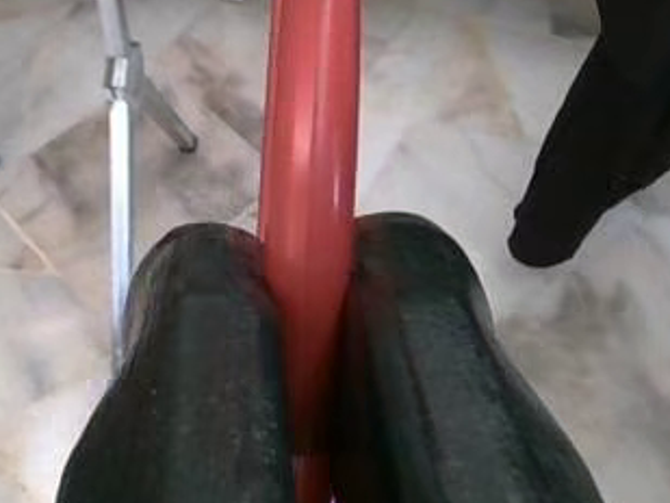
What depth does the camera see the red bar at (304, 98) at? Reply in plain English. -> The red bar at (304, 98) is at a depth of 0.081 meters.
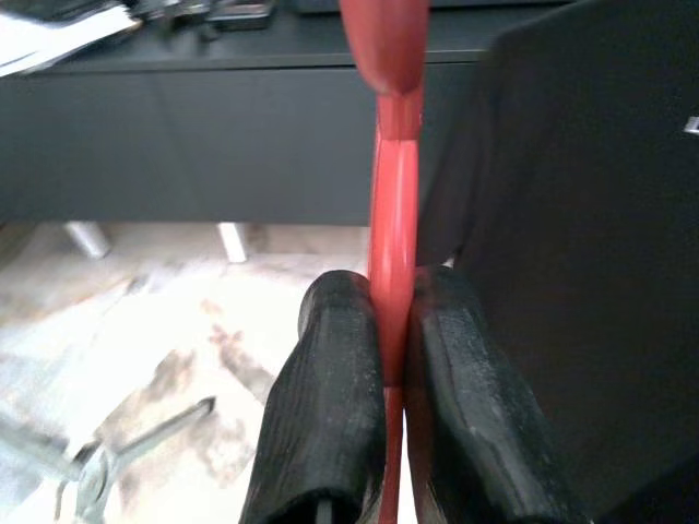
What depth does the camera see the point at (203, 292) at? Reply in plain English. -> The point at (203, 292) is at a depth of 1.074 meters.
